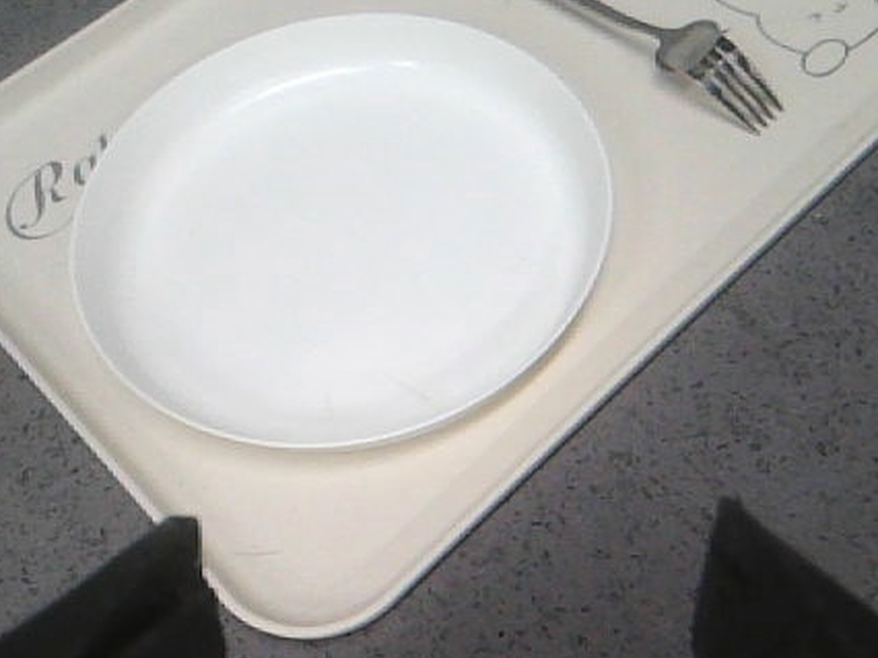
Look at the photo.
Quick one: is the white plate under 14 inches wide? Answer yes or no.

Yes.

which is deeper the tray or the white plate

The white plate is the farther one.

